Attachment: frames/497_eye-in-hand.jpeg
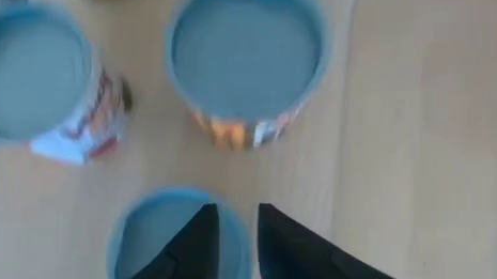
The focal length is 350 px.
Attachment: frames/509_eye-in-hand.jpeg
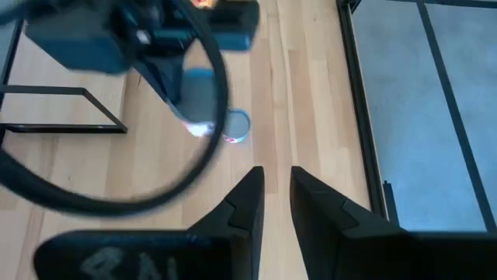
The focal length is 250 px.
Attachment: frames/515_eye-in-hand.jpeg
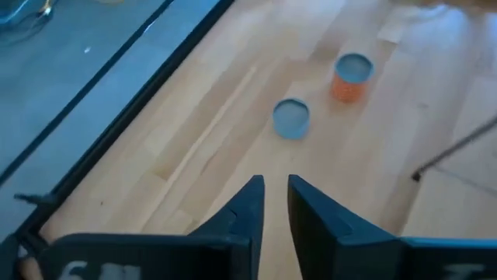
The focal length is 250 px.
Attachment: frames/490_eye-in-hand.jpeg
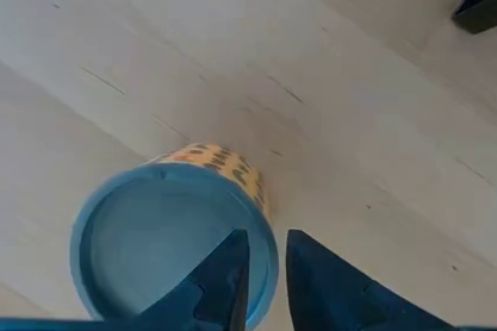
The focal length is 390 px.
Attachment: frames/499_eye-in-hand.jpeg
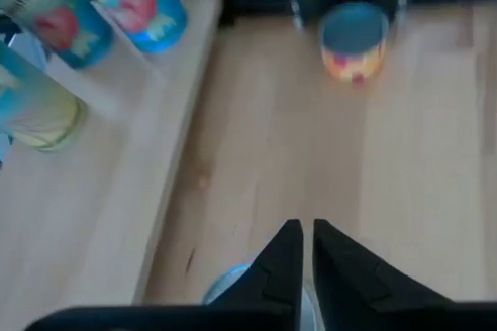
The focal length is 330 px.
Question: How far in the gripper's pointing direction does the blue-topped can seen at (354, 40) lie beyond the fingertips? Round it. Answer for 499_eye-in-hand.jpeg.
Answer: Around 10 inches

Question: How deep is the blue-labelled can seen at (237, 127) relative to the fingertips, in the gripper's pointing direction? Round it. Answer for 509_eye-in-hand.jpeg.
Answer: Around 15 inches

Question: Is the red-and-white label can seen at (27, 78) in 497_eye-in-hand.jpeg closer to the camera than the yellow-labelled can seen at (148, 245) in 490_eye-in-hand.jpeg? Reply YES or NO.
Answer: NO

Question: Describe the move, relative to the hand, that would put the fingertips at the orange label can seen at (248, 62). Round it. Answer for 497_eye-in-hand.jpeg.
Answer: Right 0 inches / up 2 inches / forward 2 inches

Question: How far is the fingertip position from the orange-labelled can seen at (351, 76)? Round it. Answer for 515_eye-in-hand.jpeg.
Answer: Around 15 inches

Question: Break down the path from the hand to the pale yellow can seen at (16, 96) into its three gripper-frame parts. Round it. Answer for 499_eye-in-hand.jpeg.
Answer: Left 9 inches / up 1 inch / forward 7 inches

